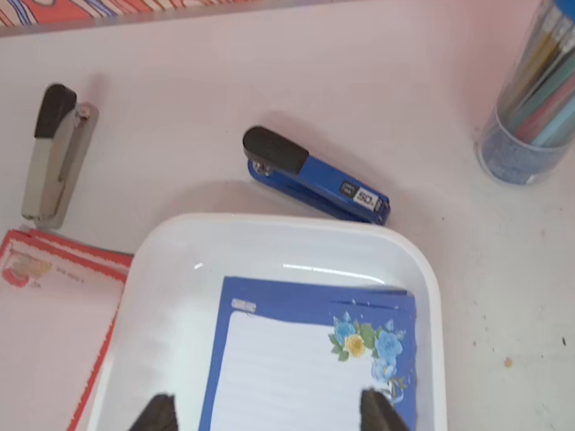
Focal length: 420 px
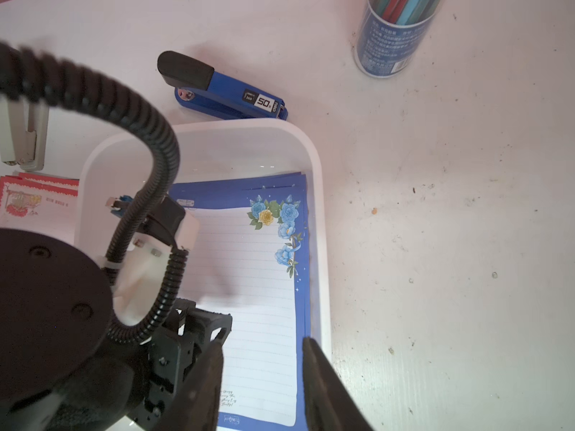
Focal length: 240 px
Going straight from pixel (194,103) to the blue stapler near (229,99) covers 6.8 centimetres.
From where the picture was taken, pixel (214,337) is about 22.9 centimetres away.
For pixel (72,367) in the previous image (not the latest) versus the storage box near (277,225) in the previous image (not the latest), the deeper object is pixel (72,367) in the previous image (not the latest).
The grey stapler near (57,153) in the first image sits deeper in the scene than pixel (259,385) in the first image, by 8.3 centimetres.
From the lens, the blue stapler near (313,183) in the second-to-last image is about 39.2 centimetres away.
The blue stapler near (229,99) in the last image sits 26.7 centimetres from the camera.
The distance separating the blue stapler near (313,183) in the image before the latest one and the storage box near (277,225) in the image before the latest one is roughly 6.0 centimetres.
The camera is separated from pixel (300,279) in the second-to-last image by 40.3 centimetres.
